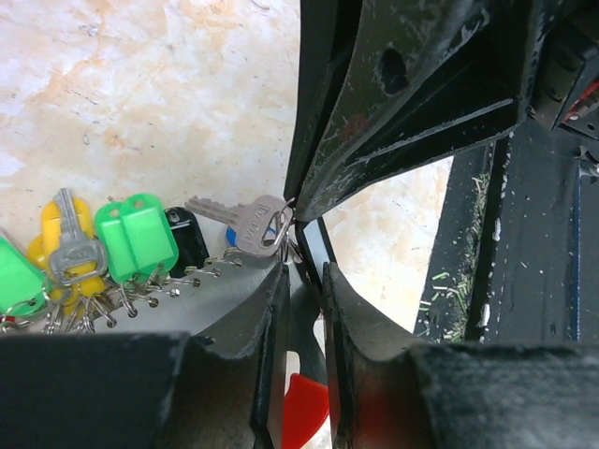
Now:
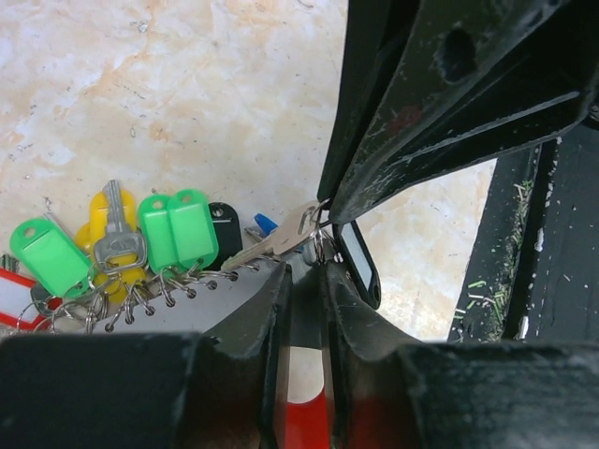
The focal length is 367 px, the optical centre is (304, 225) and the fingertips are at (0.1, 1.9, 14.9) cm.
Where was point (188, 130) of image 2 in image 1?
[145, 135]
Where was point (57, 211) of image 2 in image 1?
[6, 225]
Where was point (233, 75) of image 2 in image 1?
[190, 78]
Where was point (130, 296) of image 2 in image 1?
[89, 309]
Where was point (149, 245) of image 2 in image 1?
[108, 253]
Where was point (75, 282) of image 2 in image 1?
[28, 298]
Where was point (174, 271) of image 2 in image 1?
[135, 284]
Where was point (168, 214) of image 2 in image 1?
[122, 221]
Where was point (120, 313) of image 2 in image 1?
[81, 327]
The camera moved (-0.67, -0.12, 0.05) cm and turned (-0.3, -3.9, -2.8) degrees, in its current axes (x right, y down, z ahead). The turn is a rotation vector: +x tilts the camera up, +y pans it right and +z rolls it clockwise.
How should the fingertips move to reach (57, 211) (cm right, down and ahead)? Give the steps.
Match in image 1: (6, 225)
Lens distortion: small, but the shift is too small to rely on once the turn is undone
Depth: about 19.3 cm
Right of the camera: about -13.2 cm
Down from the camera: about -0.7 cm
From the fingertips = (right, down, depth) - fingertips = (-13.2, -0.7, 19.3) - (0.1, 1.9, 14.9) = (-13.3, -2.6, 4.4) cm
Would the fingertips close on that exact spot? no
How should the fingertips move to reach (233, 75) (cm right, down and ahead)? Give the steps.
Match in image 1: (190, 78)
Lens distortion: small
Corrected for the turn = (190, 78) rotated by (0.3, 3.9, 2.8) degrees = (224, 74)
Disparity in x = 224 - 233 = -9 px, too small to triangulate
Depth: about 24.8 cm
Right of the camera = (x - centre x) * depth / focal length = (233 - 304) * 24.8 / 367 = -4.8 cm
Down from the camera = (y - centre y) * depth / focal length = (75 - 225) * 24.8 / 367 = -10.1 cm
From the fingertips = (right, down, depth) - fingertips = (-4.8, -10.1, 24.8) - (0.1, 1.9, 14.9) = (-4.9, -12.0, 9.9) cm
Would the fingertips close on that exact spot? no
